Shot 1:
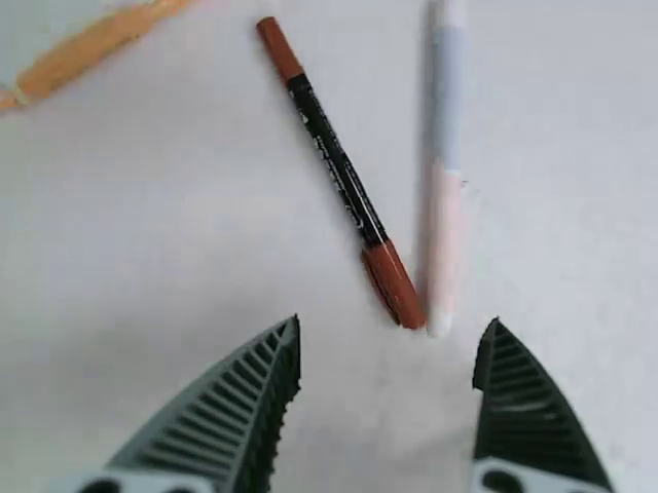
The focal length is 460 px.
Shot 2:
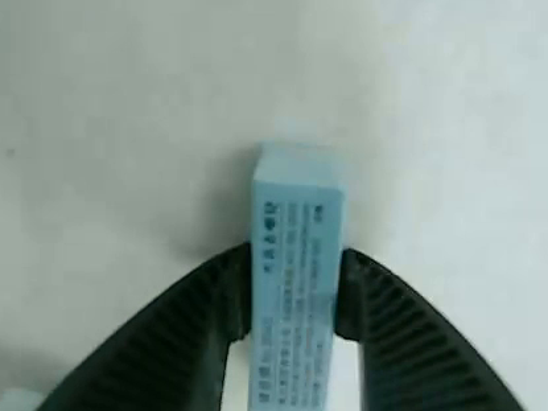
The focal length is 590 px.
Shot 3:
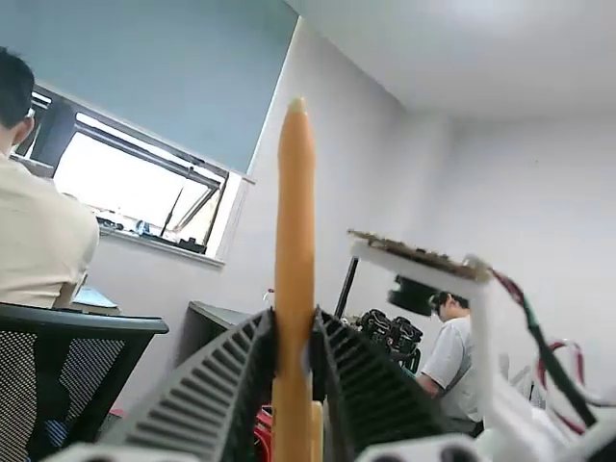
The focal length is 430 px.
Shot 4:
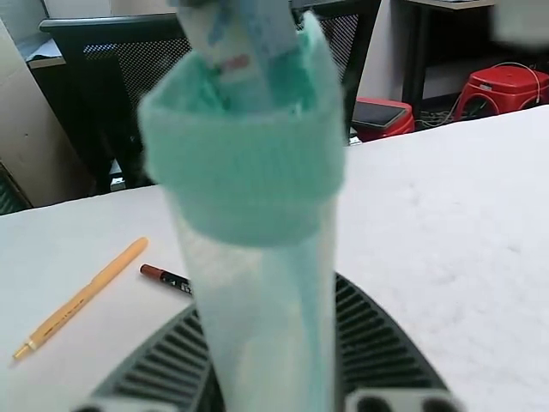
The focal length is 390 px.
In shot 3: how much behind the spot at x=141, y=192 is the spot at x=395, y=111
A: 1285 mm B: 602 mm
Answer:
A
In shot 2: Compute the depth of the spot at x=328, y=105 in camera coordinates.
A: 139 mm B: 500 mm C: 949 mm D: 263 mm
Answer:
A
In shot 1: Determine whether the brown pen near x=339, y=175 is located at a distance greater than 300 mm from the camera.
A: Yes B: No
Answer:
B
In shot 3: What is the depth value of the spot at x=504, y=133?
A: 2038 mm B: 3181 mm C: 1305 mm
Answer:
B
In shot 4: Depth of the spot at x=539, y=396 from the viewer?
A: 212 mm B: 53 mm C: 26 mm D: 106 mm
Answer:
A
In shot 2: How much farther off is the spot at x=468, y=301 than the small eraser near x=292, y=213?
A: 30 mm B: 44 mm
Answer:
B
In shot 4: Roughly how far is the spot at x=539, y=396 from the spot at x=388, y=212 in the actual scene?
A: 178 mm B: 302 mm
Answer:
A
